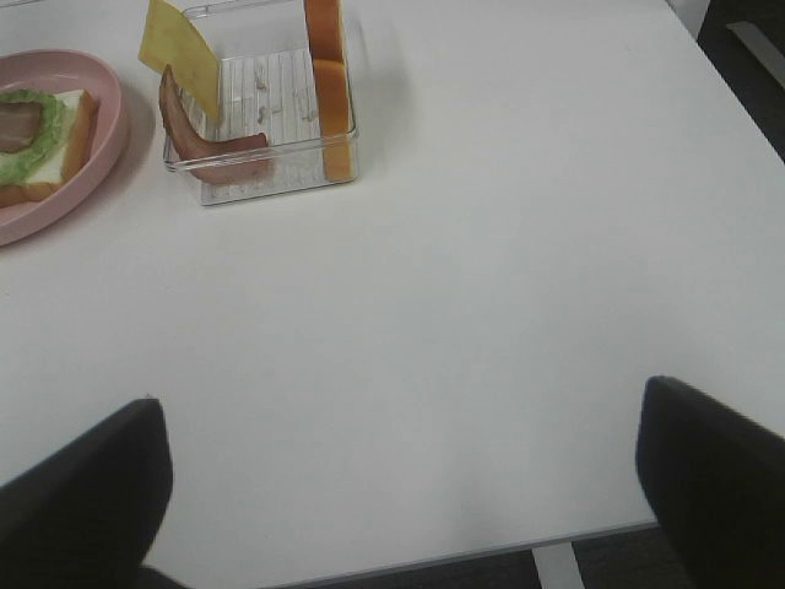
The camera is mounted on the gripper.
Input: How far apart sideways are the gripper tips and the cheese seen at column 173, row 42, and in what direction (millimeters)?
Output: Just about 157 millimeters left.
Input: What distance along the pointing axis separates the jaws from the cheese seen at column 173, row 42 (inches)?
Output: 15.7 inches along the approach axis.
